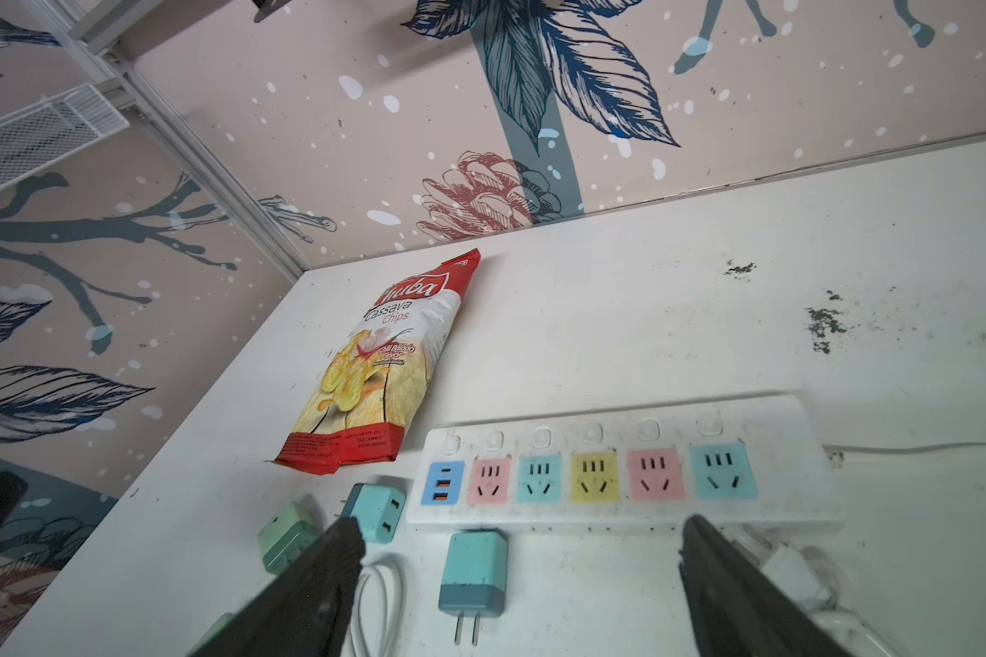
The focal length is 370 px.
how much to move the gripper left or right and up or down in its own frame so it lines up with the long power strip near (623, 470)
right: 8 cm, down: 12 cm
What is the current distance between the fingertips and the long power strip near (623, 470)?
~19 cm
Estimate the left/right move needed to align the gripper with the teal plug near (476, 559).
left: 3 cm
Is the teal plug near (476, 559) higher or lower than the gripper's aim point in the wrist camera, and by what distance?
down: 17 cm
